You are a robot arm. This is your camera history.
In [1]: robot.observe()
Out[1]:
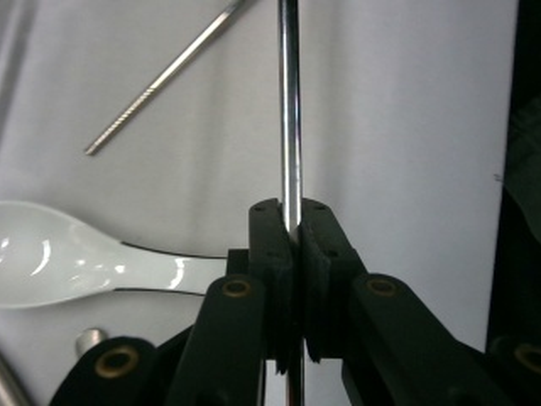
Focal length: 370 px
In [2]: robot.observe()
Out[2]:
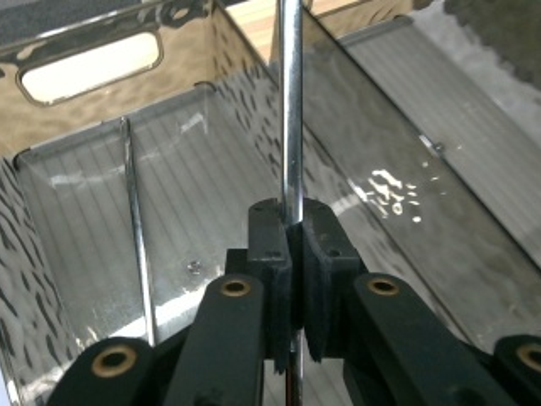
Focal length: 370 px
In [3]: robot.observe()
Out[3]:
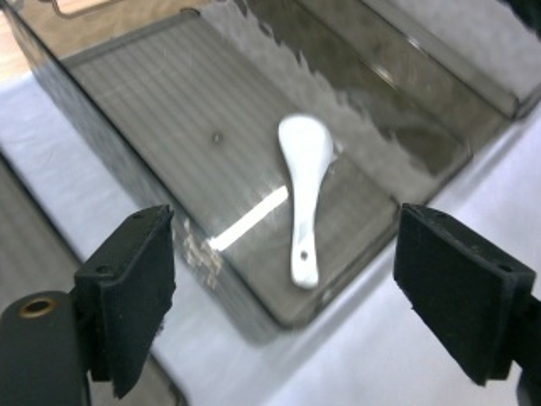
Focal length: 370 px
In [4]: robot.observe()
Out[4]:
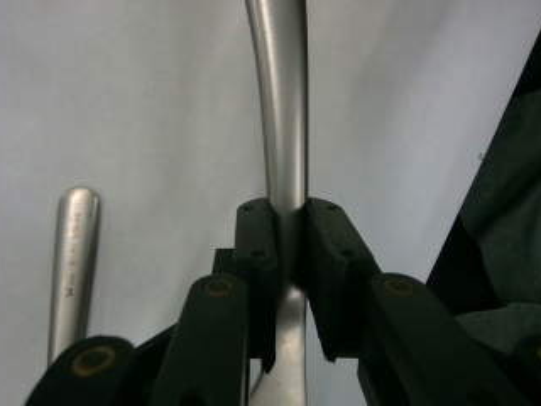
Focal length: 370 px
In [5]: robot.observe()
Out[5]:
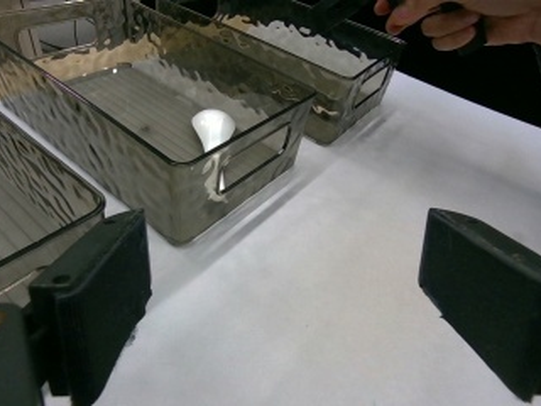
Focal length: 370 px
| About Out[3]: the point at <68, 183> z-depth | 23.3 centimetres. |
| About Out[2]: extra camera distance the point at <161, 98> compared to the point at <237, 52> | 4.9 centimetres. |
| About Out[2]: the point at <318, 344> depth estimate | 8.2 centimetres. |
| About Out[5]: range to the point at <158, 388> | 19.2 centimetres. |
